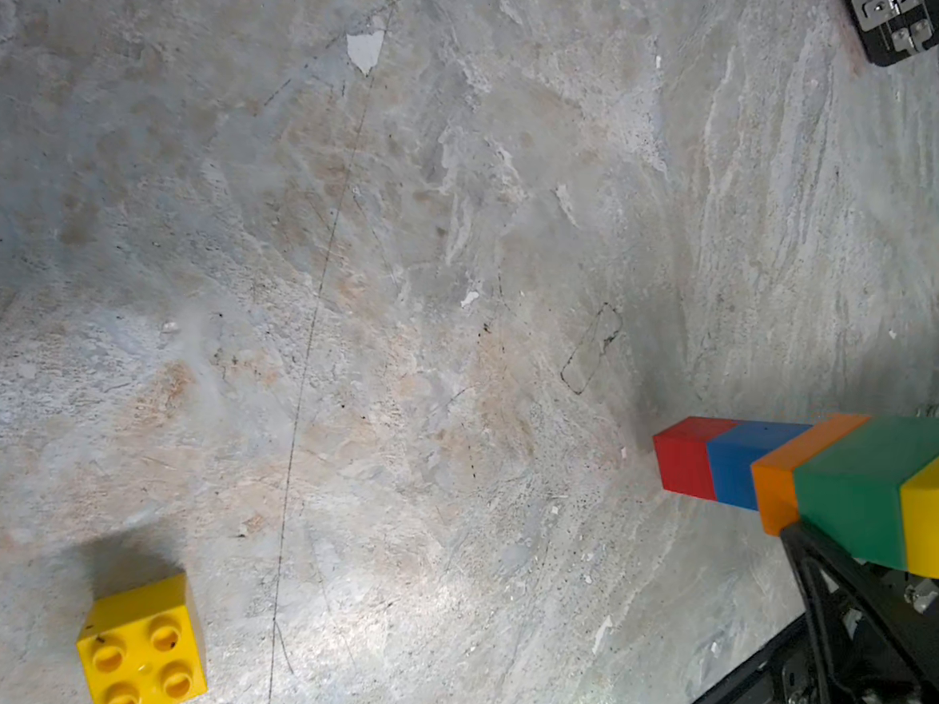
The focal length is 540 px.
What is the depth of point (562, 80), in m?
0.298
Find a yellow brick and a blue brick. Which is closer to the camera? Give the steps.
Yellow brick: pixel (137, 645), depth ≈ 18.1 cm
Blue brick: pixel (750, 439), depth ≈ 27.5 cm
Compare the depths: 18.1 < 27.5
Closer to the camera: yellow brick
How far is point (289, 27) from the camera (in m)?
0.229
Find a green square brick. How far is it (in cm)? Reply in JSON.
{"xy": [851, 482], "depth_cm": 20.5}
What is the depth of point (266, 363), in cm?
23.2
